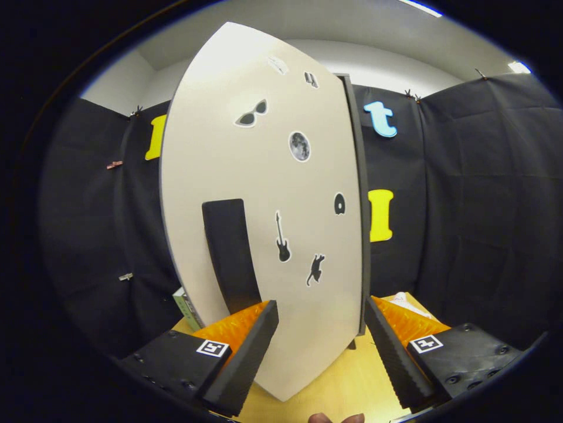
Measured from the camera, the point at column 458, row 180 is 25.0in away.
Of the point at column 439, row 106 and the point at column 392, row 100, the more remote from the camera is the point at column 392, row 100.
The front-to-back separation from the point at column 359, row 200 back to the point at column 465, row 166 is 8.1in.
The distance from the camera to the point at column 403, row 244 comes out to 34.8in.
